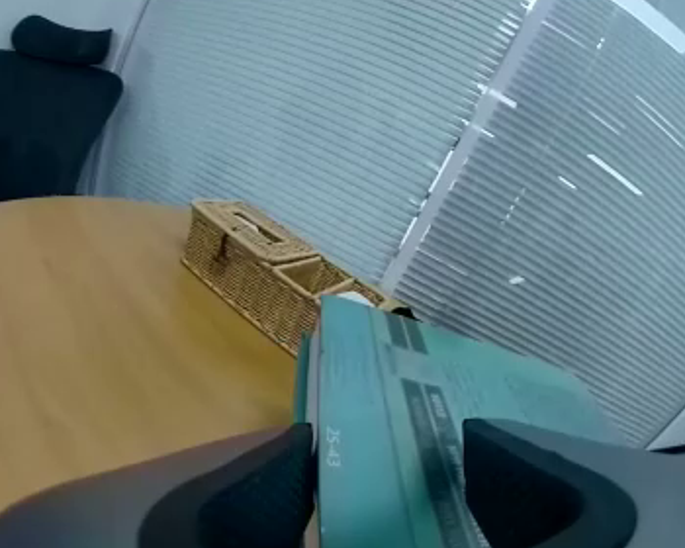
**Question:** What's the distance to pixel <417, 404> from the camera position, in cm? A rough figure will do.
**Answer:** Somewhere near 10 cm.

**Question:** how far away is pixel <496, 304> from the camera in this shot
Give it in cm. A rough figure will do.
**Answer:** Approximately 64 cm.

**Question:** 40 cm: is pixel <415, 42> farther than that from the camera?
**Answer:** yes

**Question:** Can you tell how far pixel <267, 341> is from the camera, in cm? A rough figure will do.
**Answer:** 37 cm, roughly.

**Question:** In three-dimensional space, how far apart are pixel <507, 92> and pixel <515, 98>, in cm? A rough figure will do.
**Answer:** Around 2 cm.

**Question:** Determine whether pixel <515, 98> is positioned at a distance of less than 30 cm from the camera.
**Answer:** no

